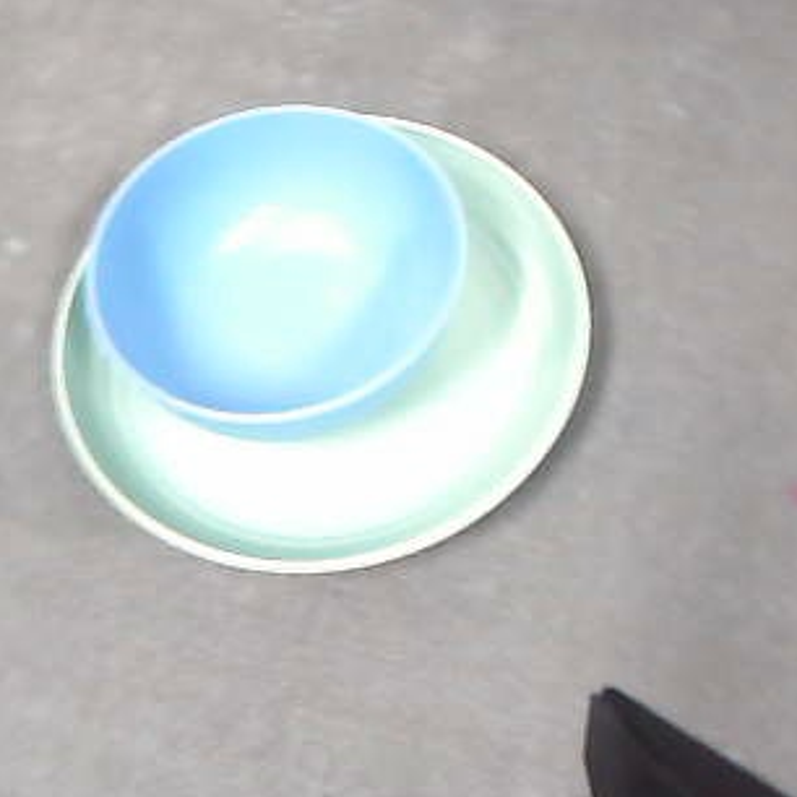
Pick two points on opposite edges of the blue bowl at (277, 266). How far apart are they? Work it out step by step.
Real size: about 13.2 cm
Edges: (154, 387), (403, 138)
Size in the image = sqrt((403 - 154)^2 + (387 - 138)^2) = 352 px
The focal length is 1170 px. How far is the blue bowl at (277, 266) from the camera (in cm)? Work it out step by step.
Depth = focal length * real size / size in the image = 1170 * 13.2 / 352 = 43.9 cm
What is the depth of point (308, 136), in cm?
45.7
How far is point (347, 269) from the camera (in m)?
0.48
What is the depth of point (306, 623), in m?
0.41
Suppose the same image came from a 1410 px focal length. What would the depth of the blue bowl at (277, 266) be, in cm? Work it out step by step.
Depth = focal length * real size / size in the image = 1410 * 13.2 / 352 = 52.9 cm
